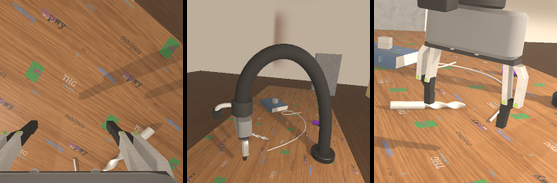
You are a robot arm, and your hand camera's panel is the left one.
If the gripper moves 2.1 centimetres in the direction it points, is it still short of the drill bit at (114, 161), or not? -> Yes
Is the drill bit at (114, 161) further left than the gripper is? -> No
